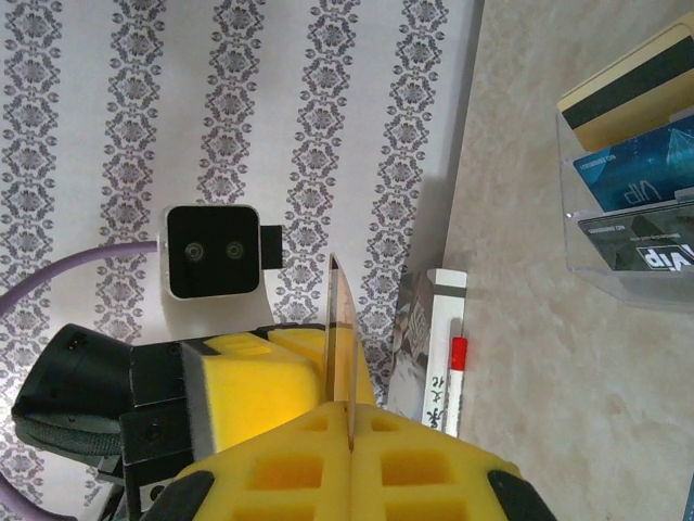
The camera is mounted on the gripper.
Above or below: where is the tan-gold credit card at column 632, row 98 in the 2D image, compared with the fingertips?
Above.
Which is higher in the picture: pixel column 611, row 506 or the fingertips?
The fingertips.
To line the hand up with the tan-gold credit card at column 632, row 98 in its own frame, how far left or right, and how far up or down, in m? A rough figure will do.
Right: 0.14 m and up: 0.06 m.
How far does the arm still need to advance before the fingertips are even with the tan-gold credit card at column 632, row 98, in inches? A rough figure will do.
Around 6 in.
